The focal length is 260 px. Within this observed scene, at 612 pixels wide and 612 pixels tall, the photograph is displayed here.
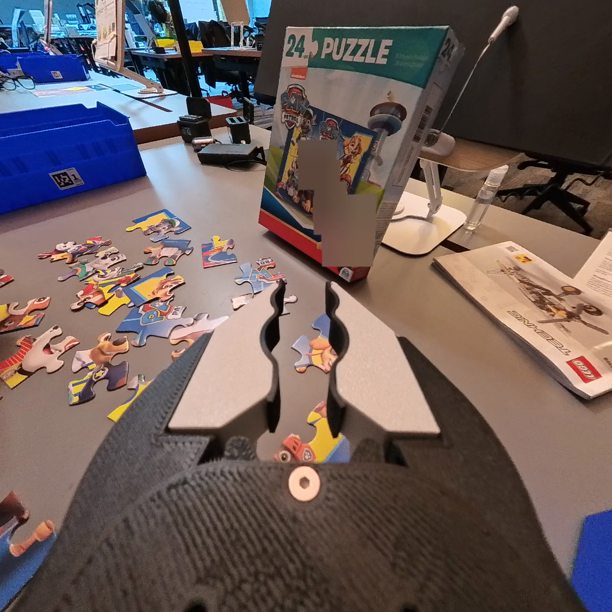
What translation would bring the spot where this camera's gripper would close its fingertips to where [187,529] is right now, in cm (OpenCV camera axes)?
(-2.0, 5.3, -10.9)

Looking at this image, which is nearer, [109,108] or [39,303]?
[39,303]

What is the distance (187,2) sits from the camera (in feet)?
15.15

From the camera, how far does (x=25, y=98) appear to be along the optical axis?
103.4 centimetres

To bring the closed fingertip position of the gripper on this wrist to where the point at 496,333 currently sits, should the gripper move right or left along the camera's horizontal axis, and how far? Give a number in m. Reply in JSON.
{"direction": "right", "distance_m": 0.192}

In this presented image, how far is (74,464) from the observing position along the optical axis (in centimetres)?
18.5

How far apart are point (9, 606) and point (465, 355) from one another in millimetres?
351

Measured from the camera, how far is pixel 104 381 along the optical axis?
9.06 inches

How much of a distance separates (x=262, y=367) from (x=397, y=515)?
49 millimetres

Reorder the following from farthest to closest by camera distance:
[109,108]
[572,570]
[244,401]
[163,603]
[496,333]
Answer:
[109,108] > [496,333] > [572,570] > [244,401] > [163,603]

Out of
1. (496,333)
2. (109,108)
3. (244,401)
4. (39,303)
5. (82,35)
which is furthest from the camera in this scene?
(82,35)

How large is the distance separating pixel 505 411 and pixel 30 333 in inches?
17.92

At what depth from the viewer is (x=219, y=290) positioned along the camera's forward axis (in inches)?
12.15

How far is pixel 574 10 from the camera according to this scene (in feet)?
0.58

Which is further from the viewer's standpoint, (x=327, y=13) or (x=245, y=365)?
(x=327, y=13)

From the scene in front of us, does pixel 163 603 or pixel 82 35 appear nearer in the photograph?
pixel 163 603

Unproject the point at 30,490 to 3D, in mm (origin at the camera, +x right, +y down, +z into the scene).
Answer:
(-188, 126, 176)

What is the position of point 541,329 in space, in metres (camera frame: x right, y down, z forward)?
(0.230, 0.023, 0.251)

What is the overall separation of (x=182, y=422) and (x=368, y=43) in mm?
306

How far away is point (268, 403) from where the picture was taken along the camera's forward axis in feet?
0.23

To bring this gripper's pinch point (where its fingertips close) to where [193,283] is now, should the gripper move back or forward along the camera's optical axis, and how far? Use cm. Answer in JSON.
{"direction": "forward", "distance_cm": 16.4}

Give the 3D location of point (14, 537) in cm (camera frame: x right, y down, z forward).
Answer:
(-18.1, 14.3, 15.9)

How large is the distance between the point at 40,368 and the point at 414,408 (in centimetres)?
32.6

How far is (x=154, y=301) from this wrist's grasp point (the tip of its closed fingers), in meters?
0.23

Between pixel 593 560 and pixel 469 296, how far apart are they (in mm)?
215

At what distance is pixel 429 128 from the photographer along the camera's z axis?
9.12 inches

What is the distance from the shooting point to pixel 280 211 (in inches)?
13.62
